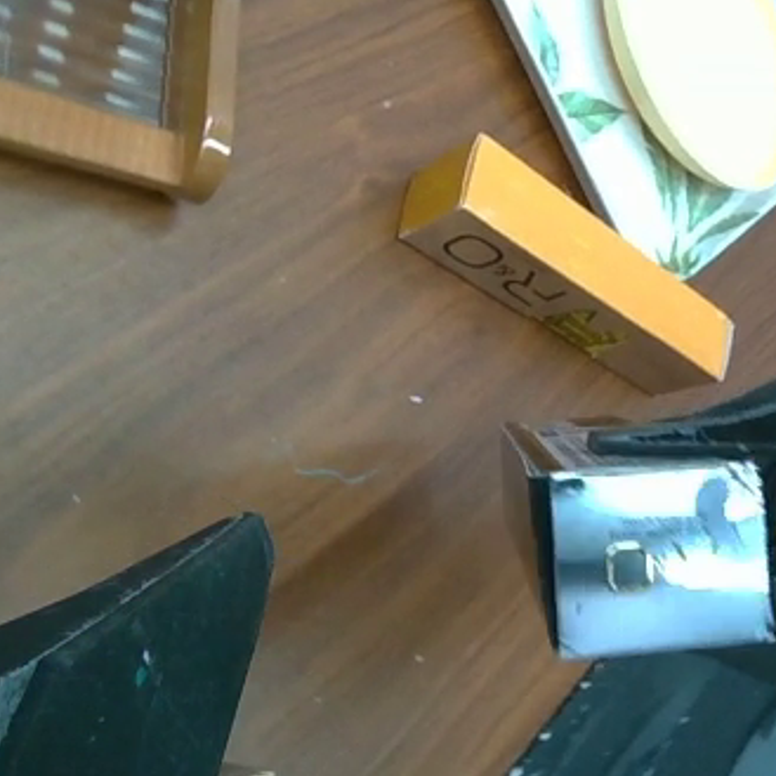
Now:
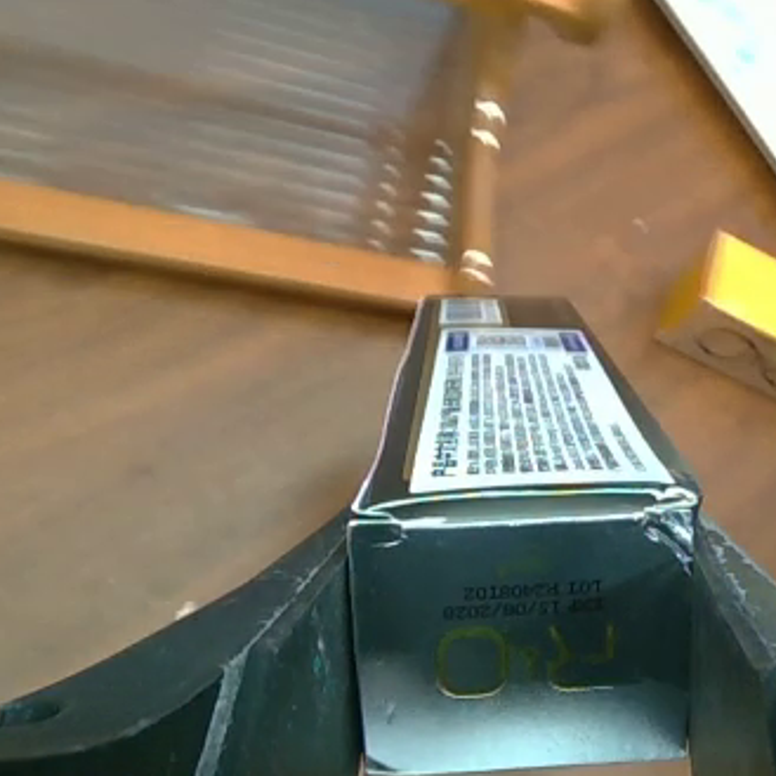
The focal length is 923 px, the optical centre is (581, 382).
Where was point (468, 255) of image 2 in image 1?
[211, 124]
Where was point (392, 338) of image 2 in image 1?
[102, 209]
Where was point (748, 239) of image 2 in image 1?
[502, 141]
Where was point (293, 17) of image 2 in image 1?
out of view
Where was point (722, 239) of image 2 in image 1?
[482, 141]
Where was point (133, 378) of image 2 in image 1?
out of view
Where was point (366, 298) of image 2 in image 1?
[72, 161]
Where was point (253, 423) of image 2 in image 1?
out of view
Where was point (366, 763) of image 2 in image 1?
on the gripper
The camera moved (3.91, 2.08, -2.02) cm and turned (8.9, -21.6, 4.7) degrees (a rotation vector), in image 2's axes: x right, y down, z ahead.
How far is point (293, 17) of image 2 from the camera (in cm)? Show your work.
Same point in image 1: out of view, so can't triangulate
Depth ≈ 42.6 cm
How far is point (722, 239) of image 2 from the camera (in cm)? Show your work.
Same point in image 1: (482, 141)
Lens distortion: small
With the camera's turn undone = (482, 141) rotated by (-8.9, 21.6, -4.7) degrees = (821, 281)
Shift in x = 821 - 722 = 99 px
Pixels from centre = 821 - 581 = 240 px
Depth = (focal length · move right - pixels from centre · move ahead) / shift = (923 · 3.91 - 240 · (-2.02)) / 99 = (3608.93 - (-484.8)) / 99 = 4093.73 / 99 = 41.4 cm
